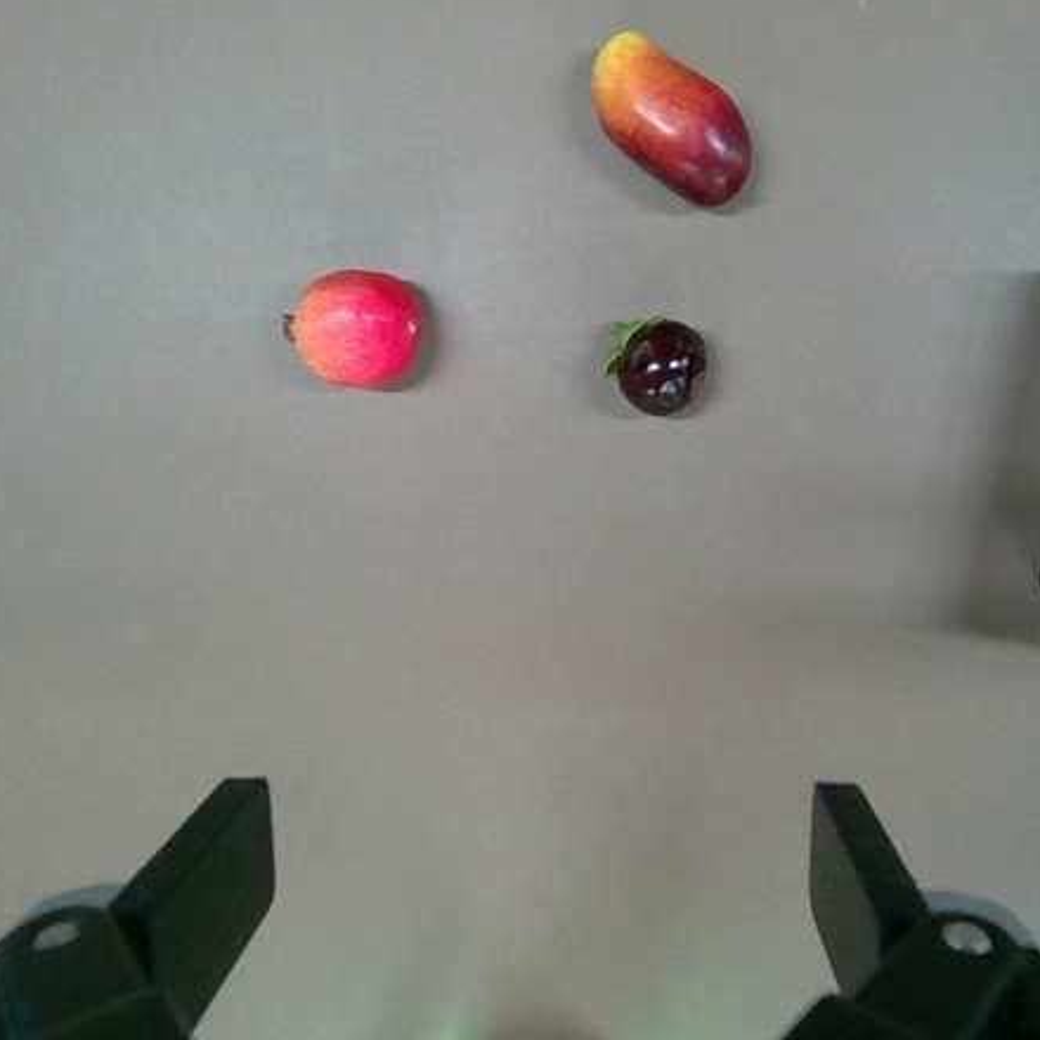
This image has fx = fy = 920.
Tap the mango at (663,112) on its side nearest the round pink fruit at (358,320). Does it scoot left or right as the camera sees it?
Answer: Right
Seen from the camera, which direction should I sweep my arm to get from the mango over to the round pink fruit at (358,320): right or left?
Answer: Left
